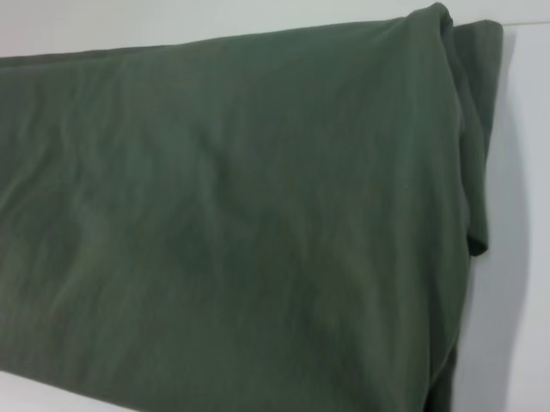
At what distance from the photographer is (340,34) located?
0.351 m

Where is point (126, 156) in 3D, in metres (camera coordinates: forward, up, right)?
(0.370, 0.036, -0.109)

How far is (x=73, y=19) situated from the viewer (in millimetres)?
464

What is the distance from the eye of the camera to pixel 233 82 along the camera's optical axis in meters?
0.360

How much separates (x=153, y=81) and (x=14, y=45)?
174 mm

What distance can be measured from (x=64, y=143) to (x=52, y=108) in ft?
0.124

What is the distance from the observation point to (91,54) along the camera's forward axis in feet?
1.426

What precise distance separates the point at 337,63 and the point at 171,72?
0.126m

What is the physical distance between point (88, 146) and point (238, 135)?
0.122 meters

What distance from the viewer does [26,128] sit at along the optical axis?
41.1cm

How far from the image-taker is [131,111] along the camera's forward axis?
38.9 centimetres

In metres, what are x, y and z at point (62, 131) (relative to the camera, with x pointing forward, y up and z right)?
(0.402, 0.058, -0.167)

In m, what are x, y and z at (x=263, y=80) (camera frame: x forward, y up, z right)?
(0.352, 0.086, -0.011)

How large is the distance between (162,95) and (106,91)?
5.4 cm

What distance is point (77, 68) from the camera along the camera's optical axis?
0.423 metres

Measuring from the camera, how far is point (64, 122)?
405mm

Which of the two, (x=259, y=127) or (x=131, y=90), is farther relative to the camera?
(x=131, y=90)

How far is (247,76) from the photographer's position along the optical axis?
35.7cm

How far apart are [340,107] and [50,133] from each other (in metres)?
0.227
